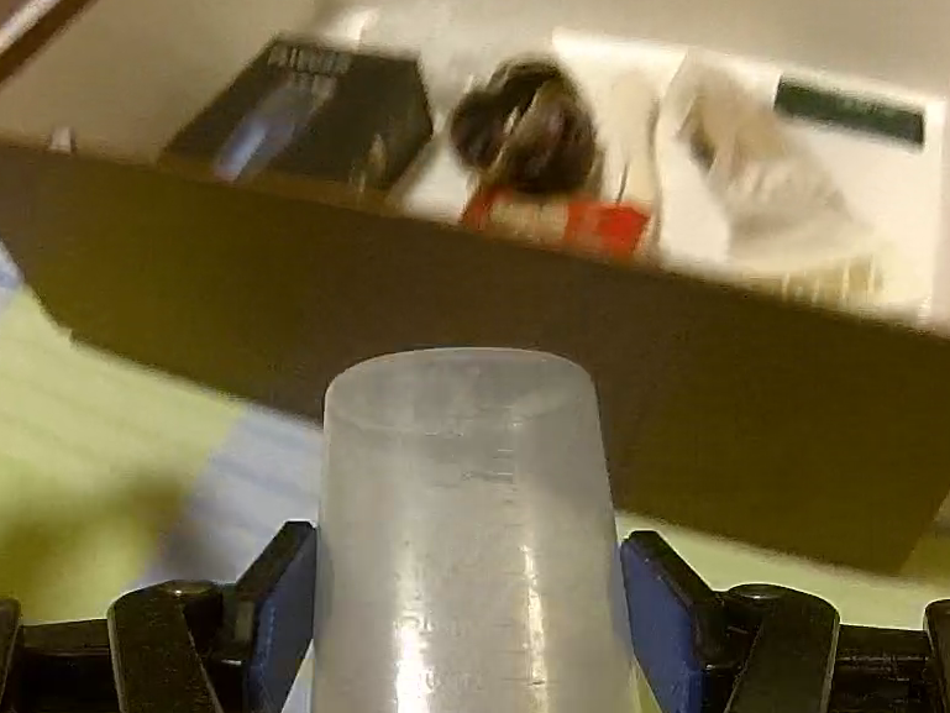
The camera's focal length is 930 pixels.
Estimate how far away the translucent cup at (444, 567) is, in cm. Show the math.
Real span ≈ 4.1 cm
Opposite edges: (318, 567), (618, 567)
Span in the image = 618 - 318 = 300 px
Depth = focal length · real span / span in the image = 930 · 4.1 / 300 = 12.7 cm
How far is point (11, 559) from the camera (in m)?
0.31
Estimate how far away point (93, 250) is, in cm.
29.5
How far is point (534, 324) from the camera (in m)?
0.23
